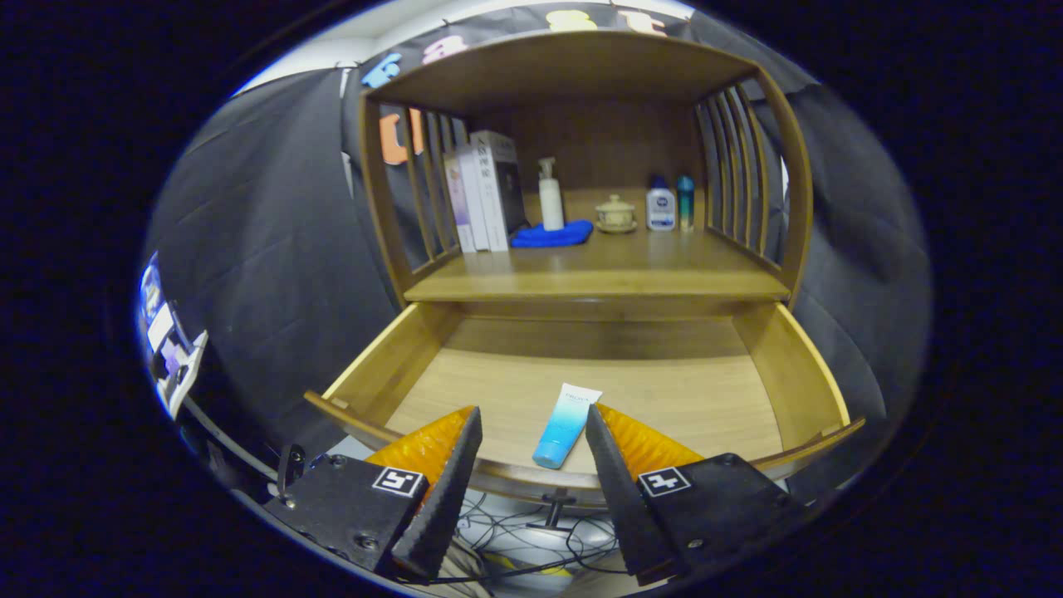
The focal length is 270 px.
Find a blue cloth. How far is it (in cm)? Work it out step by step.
Pixel: (533, 237)
Endpoints: (513, 239), (590, 231)
Size in the image = √((590 − 513)² + (239 − 231)²) = 77 px
Real size ≈ 15.5 cm
Distance = focal length × real size / size in the image = 270 × 15.5 / 77 = 54.4 cm
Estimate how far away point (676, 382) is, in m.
0.312
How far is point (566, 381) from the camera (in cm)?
34.3
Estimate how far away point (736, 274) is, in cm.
30.3
